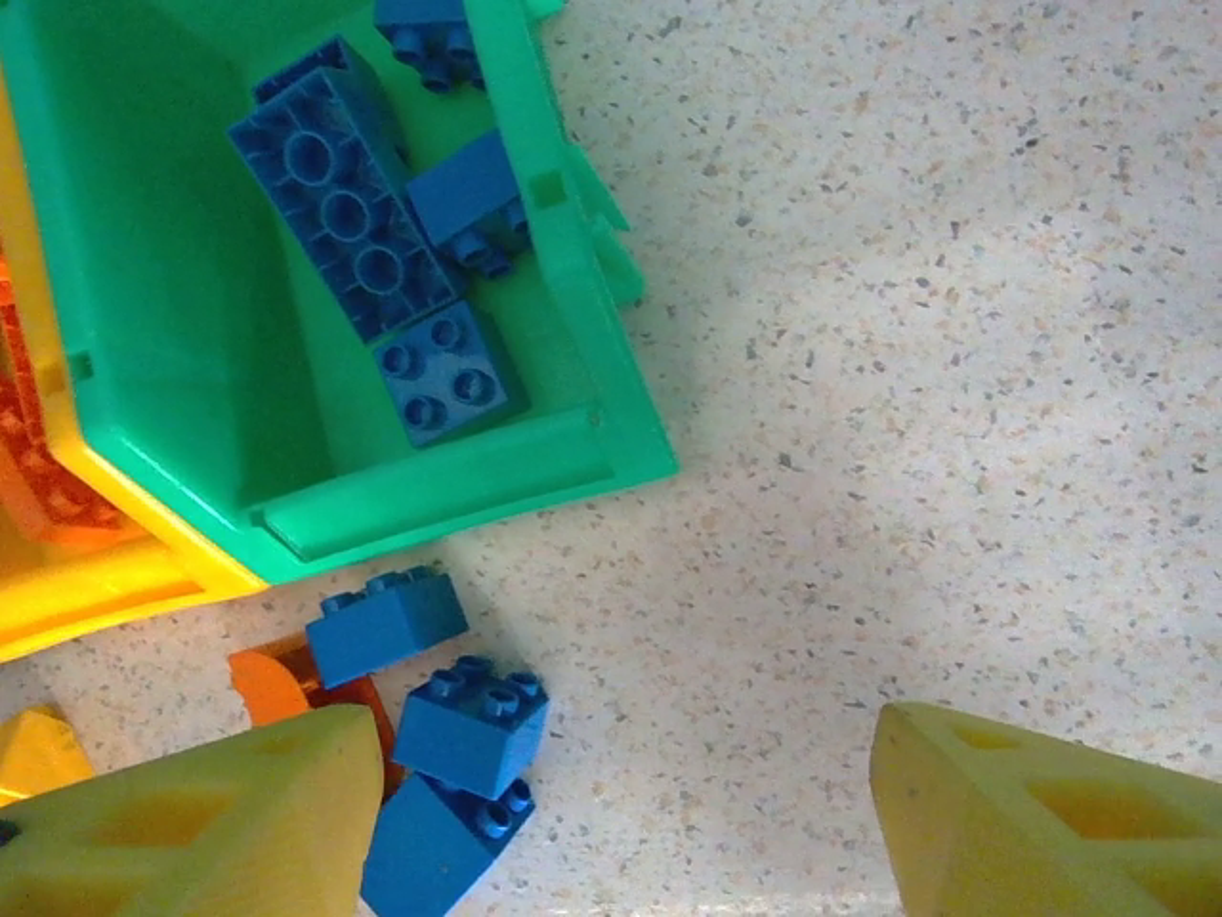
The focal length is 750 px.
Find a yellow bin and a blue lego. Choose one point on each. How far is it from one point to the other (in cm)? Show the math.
Yellow bin: pixel (62, 593), depth ≈ 21.2 cm
Blue lego: pixel (405, 612), depth ≈ 19.9 cm
Difference across the image ≈ 10.2 cm
Depth difference = 21.2 − 19.9 = 1.3 cm
Total distance = √(difference across the image² + depth difference²) = √(10.2² + 1.3²) = 10.3 cm
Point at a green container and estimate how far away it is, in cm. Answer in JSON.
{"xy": [226, 386], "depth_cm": 19.6}
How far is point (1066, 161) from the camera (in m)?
0.188
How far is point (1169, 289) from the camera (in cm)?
18.3
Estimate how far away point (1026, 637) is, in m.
0.190
